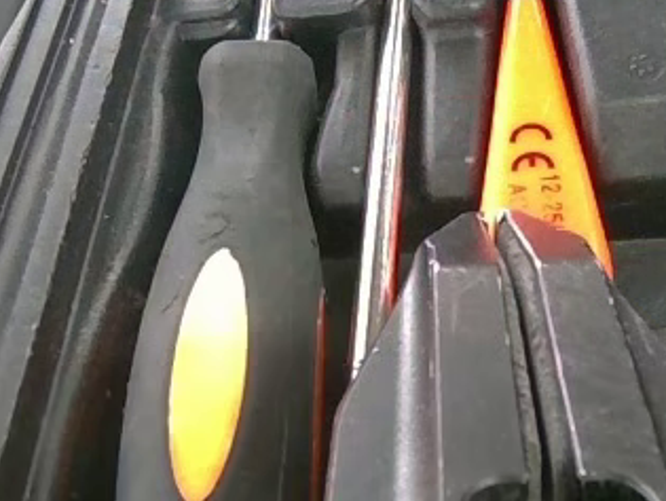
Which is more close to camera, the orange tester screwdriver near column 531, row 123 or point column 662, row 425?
Point column 662, row 425

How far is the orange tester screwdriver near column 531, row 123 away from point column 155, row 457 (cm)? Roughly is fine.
6 cm

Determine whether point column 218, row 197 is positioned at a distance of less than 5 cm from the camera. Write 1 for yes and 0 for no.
0

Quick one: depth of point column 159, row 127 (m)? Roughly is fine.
0.12 m

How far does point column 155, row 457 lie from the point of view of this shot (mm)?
92 mm

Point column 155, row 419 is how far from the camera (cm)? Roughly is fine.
9 cm

